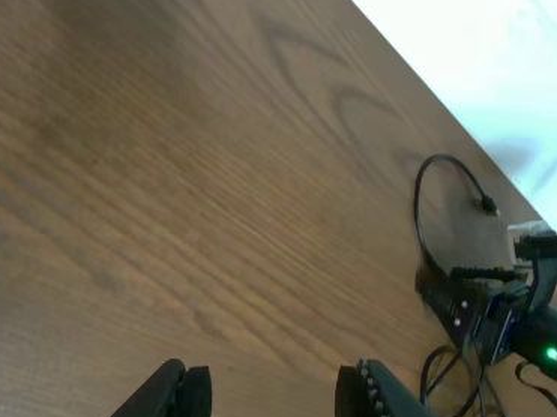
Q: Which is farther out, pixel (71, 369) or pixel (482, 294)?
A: pixel (482, 294)
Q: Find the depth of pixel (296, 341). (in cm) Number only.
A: 41.3
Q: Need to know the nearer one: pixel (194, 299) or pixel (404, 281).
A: pixel (194, 299)
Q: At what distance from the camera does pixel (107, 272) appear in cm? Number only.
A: 31.5
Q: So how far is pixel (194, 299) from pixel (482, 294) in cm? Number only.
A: 27.0
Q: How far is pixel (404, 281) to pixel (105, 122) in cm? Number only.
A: 34.1
